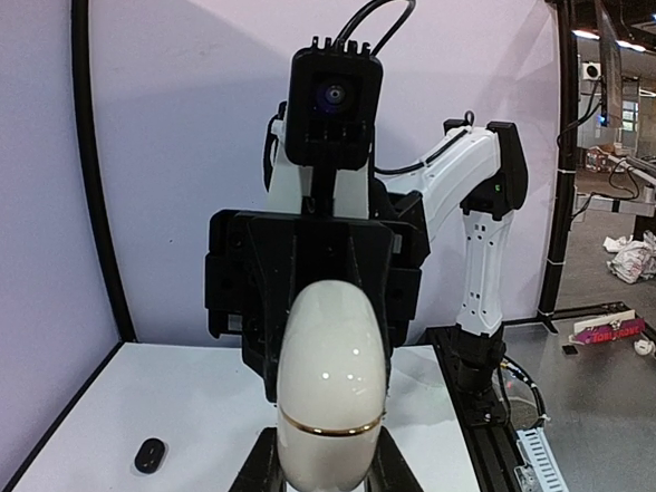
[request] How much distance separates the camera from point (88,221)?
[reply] About 73.8cm
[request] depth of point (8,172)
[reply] About 48.0cm
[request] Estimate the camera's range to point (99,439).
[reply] About 52.1cm
